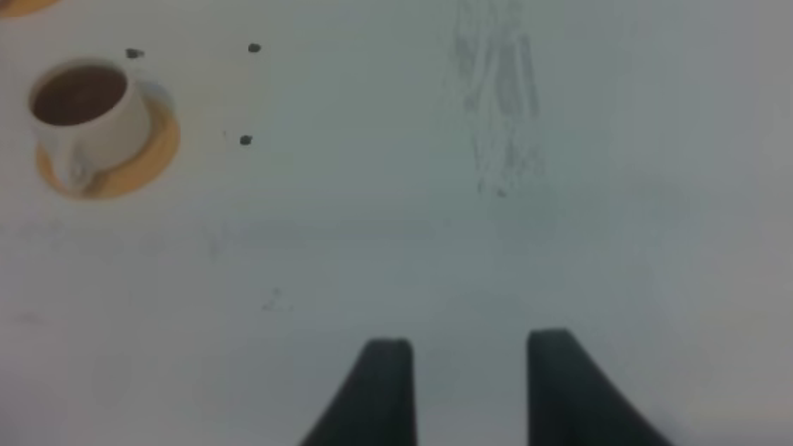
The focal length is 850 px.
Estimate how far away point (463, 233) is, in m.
0.421
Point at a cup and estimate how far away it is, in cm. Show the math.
Location: (88, 110)
Edges: (63, 64), (114, 166)
Span in pixels = √((114 - 63)² + (166 - 64)²) = 114 px
Real span ≈ 6.2 cm
Depth = focal length × real span / span in pixels = 850 × 6.2 / 114 = 46.2 cm
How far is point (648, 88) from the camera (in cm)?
47.9
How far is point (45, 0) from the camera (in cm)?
53.7
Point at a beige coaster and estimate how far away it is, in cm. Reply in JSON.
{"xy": [141, 170], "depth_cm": 44.6}
